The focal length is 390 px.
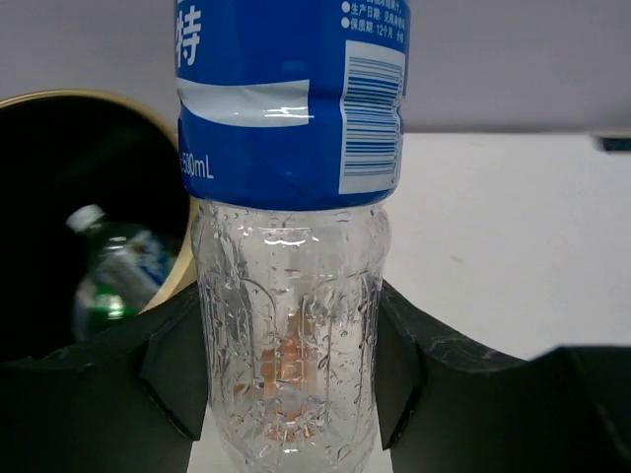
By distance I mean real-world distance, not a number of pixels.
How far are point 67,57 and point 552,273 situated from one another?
70.2cm

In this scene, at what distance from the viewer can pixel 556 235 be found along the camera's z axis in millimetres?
562

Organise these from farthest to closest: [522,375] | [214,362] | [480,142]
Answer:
[480,142]
[214,362]
[522,375]

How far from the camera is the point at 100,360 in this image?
2.71 inches

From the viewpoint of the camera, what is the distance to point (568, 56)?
0.501 metres

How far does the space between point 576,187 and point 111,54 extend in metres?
0.686

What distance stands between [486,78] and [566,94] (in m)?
0.139

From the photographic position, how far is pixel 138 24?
0.438 metres

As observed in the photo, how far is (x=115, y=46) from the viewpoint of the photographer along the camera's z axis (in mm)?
465

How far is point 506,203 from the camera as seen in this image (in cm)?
57.9

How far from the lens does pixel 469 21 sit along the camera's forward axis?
0.449m

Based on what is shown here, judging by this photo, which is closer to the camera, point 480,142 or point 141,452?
point 141,452

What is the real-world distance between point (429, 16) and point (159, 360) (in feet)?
1.599

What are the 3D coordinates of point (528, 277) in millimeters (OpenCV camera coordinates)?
(308, 52, 535)

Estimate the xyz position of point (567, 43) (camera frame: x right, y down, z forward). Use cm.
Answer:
(32.8, -24.8, 48.3)

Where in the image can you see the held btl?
(291, 99)

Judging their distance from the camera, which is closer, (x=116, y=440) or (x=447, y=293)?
(x=116, y=440)

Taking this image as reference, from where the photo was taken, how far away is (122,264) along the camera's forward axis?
0.365m
